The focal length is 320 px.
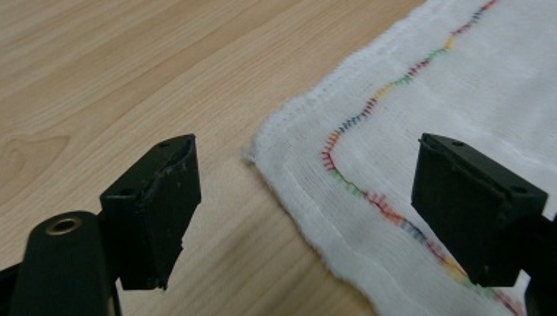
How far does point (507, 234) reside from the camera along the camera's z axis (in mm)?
69

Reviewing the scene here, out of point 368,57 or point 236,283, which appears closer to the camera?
point 236,283

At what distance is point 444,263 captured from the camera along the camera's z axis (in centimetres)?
11.9

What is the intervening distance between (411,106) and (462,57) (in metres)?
0.046

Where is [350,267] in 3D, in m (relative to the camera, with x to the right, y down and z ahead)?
(0.028, 0.042, 0.120)

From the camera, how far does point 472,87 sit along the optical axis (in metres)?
0.156

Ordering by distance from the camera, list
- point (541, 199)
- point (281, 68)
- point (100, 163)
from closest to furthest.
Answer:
point (541, 199) → point (100, 163) → point (281, 68)

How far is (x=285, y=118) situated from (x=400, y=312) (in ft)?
0.308

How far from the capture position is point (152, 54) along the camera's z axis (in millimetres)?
170

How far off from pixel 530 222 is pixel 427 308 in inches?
2.40

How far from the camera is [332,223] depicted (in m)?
0.127

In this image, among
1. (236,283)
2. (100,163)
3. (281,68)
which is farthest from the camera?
(281,68)

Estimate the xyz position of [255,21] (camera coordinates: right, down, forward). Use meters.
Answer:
(-0.013, -0.078, 0.179)

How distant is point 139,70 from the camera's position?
0.165m

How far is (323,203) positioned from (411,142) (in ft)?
0.168

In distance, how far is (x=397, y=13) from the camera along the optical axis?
7.10 inches

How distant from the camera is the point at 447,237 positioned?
0.085 m

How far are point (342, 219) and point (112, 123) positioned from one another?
0.378 ft

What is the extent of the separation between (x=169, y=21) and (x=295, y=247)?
144mm

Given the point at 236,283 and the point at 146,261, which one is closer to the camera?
the point at 146,261

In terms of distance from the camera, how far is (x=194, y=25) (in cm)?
17.9

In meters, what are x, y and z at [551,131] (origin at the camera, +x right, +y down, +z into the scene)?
(0.129, -0.013, 0.144)

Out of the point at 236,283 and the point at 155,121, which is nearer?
the point at 236,283
